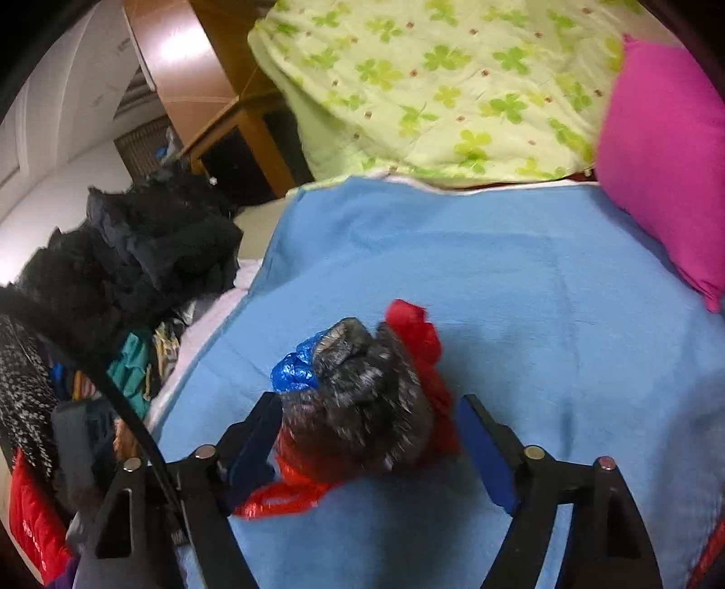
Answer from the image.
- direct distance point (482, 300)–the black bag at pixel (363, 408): 7.0 inches.
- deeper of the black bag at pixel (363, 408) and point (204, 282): Point (204, 282).
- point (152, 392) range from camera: 15.2 inches.
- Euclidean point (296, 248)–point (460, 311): 14.0 inches.
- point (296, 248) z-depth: 20.0 inches.
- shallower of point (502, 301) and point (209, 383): Point (502, 301).
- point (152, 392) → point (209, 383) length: 7.5 inches.
